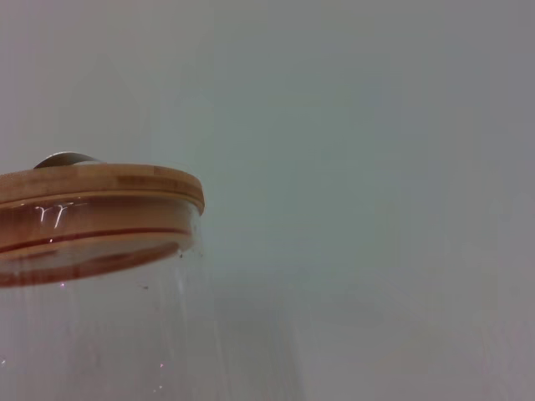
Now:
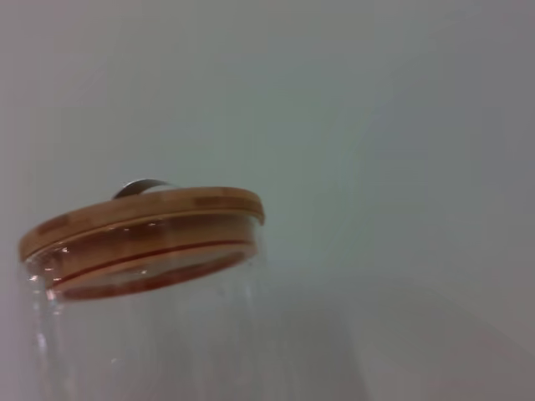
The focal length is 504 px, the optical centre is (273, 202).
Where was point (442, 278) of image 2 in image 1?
[392, 279]
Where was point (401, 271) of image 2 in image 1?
[350, 269]
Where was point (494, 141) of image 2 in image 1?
[451, 139]
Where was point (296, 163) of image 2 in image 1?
[246, 151]
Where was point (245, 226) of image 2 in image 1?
[180, 213]
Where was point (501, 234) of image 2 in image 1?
[454, 235]
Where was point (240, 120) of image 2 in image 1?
[188, 101]
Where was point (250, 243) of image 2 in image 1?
[186, 233]
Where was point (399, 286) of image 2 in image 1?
[347, 286]
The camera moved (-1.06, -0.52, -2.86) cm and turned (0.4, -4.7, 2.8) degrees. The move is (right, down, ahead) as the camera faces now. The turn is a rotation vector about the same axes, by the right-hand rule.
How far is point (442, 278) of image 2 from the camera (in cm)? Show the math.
Match in image 1: (392, 279)
Lens distortion: small
Without the rotation = (392, 279) rotated by (-0.4, 4.7, -2.8) degrees = (441, 277)
Parallax in x = 441 - 442 = -1 px, too small to triangulate
Estimated depth ≈ 41.4 cm
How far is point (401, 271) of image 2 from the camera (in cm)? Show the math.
Match in image 1: (350, 269)
Lens distortion: small
Without the rotation = (350, 269) rotated by (-0.4, 4.7, -2.8) degrees = (396, 269)
Parallax in x = 396 - 401 = -5 px, too small to triangulate
Estimated depth ≈ 42.2 cm
